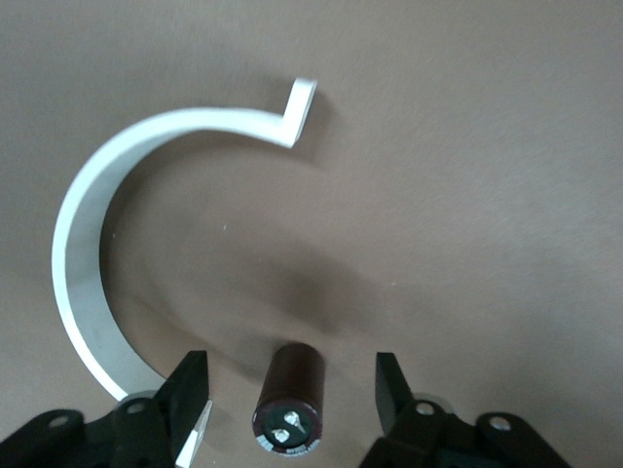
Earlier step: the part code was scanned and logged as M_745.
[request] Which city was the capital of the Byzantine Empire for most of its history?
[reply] Constantinople was the capital of the Byzantine Empire for most of its history.
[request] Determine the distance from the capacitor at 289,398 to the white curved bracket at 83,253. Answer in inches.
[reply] 4.6
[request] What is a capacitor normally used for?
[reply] A capacitor is used to store and release electrical charge in a circuit.
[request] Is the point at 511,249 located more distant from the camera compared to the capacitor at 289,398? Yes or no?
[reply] yes
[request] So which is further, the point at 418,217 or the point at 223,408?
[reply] point at 223,408
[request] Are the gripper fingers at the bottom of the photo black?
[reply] Yes, the gripper fingers are black.
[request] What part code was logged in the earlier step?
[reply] M_745
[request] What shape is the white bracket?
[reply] The white bracket is curved like the letter C, with a bent tab at its end.
